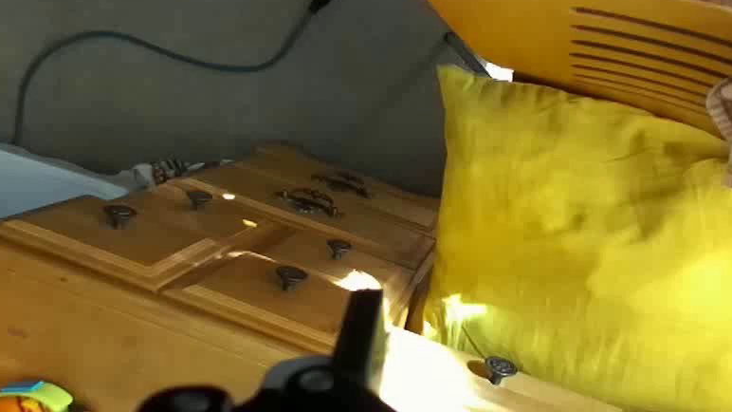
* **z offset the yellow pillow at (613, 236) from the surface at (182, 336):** 10.1 cm
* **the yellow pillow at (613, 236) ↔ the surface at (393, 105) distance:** 63.3 cm
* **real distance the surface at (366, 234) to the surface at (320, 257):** 15.3 cm
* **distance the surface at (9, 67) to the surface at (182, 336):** 109.5 cm
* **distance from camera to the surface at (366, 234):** 94.6 cm
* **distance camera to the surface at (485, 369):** 63.4 cm
